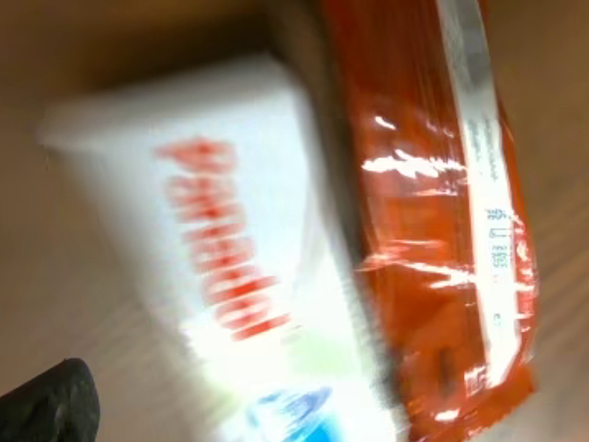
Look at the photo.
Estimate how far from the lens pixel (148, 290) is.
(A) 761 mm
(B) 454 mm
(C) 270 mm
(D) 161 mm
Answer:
D
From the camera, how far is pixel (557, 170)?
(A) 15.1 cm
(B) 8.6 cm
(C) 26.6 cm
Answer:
A
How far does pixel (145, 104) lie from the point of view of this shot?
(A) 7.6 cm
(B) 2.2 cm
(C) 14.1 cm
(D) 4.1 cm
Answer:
C
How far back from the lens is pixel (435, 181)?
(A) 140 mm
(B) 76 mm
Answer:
A
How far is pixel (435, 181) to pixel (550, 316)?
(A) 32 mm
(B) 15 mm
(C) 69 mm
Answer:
C
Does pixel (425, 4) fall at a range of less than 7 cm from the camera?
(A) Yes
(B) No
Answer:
B
